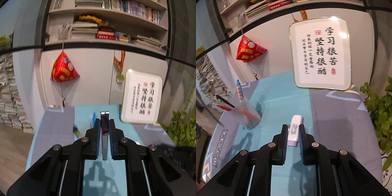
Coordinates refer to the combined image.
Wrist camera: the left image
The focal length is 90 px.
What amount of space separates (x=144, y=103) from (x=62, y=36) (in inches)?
26.05

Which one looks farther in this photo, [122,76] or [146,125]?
[122,76]

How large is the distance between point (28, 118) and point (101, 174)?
830mm

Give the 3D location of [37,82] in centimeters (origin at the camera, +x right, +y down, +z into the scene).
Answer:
(-43.3, -11.1, 55.5)

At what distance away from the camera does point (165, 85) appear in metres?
0.776

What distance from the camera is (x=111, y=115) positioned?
45.2 centimetres

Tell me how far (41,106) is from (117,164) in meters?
0.673

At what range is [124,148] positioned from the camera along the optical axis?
72mm

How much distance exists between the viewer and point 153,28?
1.905 ft

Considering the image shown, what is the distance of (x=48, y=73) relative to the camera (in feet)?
1.923

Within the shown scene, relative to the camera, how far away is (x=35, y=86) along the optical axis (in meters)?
0.557

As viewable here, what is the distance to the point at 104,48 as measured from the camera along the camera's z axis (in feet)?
1.865

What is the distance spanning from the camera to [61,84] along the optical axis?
641 millimetres

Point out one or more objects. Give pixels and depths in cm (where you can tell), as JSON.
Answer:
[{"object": "medal", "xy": [120, 77], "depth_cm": 65.3}, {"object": "blue pen", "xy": [94, 119]}, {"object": "red ornament", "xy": [64, 70], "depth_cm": 47.6}]

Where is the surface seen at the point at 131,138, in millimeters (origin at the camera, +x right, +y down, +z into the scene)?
(131, 161, 325)

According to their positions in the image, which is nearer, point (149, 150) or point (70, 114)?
point (149, 150)

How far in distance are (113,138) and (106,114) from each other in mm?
38
